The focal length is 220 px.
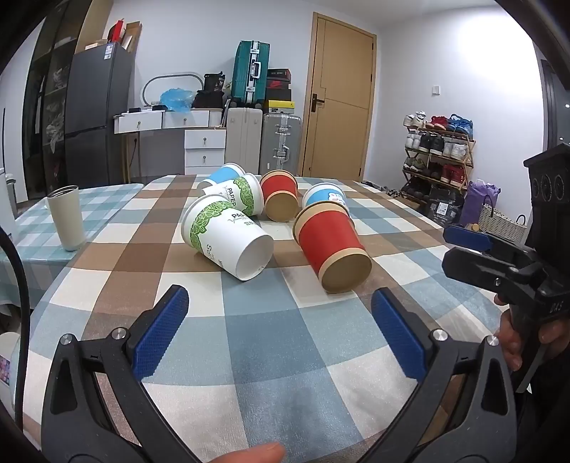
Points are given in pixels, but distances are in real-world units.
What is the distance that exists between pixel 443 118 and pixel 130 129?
310.7 cm

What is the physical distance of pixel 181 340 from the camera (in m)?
0.169

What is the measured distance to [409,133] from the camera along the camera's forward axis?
6.610 feet

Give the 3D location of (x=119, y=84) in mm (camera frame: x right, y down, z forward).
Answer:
(-1573, -1415, 1335)

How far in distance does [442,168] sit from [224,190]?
90.18 inches

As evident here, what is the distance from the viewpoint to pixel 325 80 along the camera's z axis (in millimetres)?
2292

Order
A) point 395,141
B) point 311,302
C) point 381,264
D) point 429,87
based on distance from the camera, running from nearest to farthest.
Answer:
point 311,302 → point 381,264 → point 429,87 → point 395,141

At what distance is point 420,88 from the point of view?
6.039 feet

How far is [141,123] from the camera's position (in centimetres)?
162.9

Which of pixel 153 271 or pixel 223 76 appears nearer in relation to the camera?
pixel 153 271

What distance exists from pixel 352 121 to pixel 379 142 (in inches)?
19.59

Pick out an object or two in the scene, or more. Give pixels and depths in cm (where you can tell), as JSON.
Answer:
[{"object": "red cup", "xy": [330, 246], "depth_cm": 23.6}, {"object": "table", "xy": [271, 342], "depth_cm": 18.7}, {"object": "beige tumbler", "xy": [66, 217]}]

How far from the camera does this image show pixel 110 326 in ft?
0.519

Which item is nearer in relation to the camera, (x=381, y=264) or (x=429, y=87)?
(x=381, y=264)

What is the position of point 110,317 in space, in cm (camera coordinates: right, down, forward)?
(-18.5, 9.5, 16.9)

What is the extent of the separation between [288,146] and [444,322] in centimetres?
195.3

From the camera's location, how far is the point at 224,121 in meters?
1.840

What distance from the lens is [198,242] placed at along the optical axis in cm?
25.0
